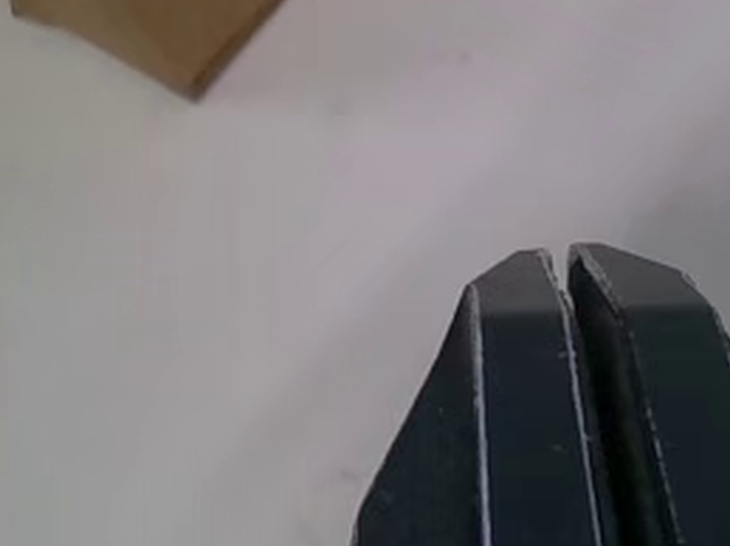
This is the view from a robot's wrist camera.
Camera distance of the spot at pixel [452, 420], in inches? About 2.8 inches
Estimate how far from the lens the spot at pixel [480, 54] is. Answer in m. About 0.167 meters
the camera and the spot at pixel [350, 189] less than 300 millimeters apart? Yep
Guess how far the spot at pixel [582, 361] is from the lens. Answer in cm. About 7.3 centimeters
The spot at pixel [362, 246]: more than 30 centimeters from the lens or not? Nope
